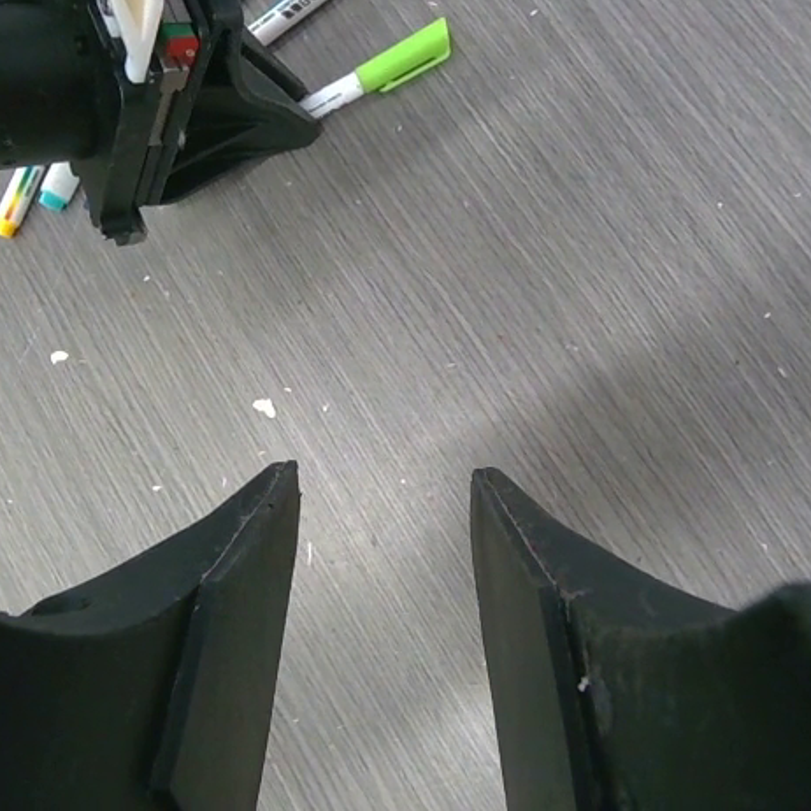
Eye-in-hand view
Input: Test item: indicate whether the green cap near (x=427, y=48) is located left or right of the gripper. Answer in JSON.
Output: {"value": "right"}
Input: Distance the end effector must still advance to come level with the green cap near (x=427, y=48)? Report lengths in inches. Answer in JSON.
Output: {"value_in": 8.2}
